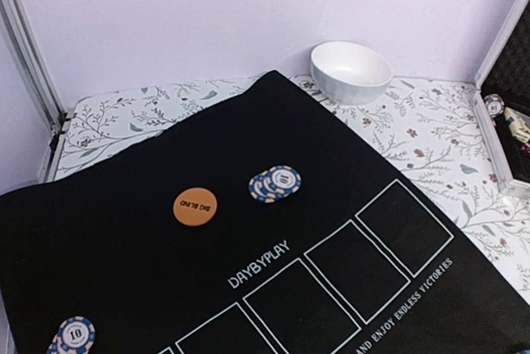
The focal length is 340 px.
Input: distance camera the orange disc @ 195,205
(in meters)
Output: Looks like 0.369 meters.
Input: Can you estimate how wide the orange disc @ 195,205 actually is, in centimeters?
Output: Somewhere near 4.8 centimeters.
